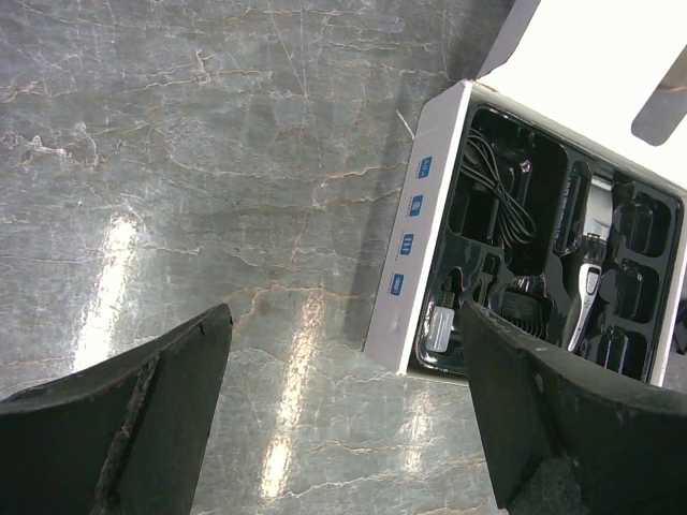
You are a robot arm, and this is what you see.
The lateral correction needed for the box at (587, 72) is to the right.
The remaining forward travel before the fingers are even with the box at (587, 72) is twenty-one centimetres.
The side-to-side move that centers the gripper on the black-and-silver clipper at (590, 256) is twenty-one centimetres right.
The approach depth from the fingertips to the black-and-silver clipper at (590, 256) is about fourteen centimetres.
